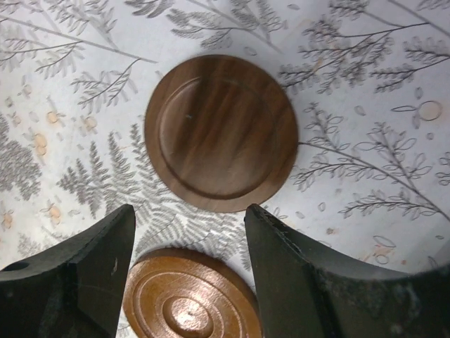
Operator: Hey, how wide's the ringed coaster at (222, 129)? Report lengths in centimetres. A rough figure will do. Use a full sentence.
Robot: The true width of the ringed coaster at (222, 129) is 9 cm.
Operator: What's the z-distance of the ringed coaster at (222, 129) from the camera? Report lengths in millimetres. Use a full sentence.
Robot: In camera coordinates, the ringed coaster at (222, 129) has a depth of 168 mm.
